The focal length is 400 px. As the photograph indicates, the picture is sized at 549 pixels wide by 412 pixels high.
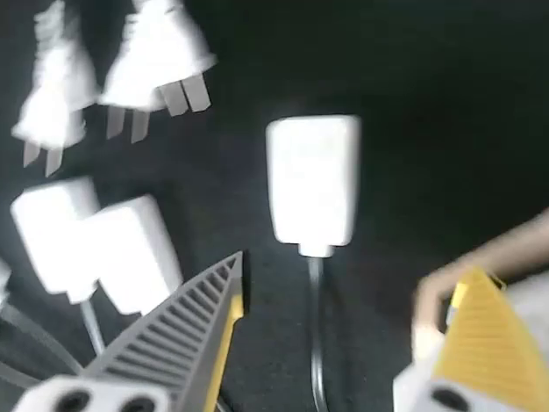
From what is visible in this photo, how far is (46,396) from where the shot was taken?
6.9cm

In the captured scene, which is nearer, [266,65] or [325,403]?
[266,65]

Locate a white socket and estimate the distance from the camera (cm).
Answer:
[313, 180], 15.6 cm

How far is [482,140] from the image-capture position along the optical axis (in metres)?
0.15

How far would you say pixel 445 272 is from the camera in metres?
0.17

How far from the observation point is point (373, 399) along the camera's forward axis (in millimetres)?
196

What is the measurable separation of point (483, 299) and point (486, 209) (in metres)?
0.06

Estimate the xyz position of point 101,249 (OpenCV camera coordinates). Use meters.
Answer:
(-0.078, 0.019, 0.180)

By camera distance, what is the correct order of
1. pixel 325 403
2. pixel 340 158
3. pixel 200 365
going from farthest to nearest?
1. pixel 325 403
2. pixel 340 158
3. pixel 200 365

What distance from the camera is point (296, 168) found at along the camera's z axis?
0.514ft

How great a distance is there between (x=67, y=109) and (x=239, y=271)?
0.387 ft

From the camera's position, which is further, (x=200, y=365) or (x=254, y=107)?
(x=254, y=107)

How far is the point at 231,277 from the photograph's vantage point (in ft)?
0.37

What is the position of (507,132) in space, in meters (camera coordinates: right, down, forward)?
(0.085, -0.027, 0.148)

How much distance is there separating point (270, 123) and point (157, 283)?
0.293ft

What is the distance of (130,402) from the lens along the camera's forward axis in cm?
7.0

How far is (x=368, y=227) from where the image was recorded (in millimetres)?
170

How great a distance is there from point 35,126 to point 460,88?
0.17m
